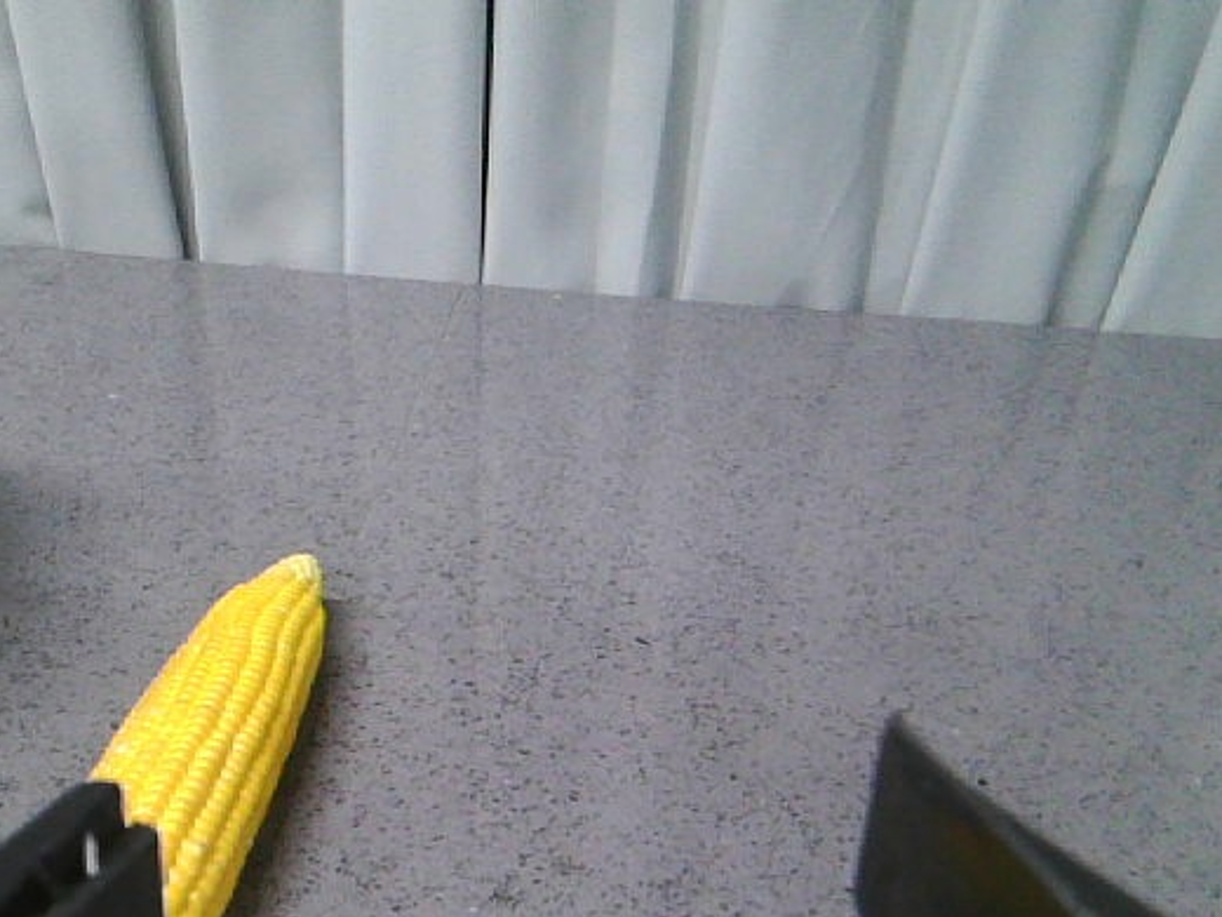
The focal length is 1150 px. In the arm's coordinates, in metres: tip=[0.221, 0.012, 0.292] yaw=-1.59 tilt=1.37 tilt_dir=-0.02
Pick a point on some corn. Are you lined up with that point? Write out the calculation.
Corn: pixel (219, 741)
Going straight down, the gripper lands: below the picture
Error right in the picture ≈ -0.079 m
Error up in the picture ≈ 0.169 m
Picture right, in the arm's axes = (cos(yaw), sin(yaw)) = (cos(-1.59), sin(-1.59)) = (-0.019, -1.000)
Picture up, in the arm's axes = (-sin(yaw), cos(yaw)) = (1.000, -0.019)
Move = error right × picture right + error up × picture up = -0.079 × (-0.019, -1.000) + 0.169 × (1.000, -0.019) = (0.171, 0.076) m
Target = tip + move = (0.221, 0.012) + (0.171, 0.076) = (0.392, 0.088) m
Length of the move = √(0.171² + 0.076²) = 0.187 m
Lined up (within 0.02 m)? 0.187 ≥ 0.02, so no
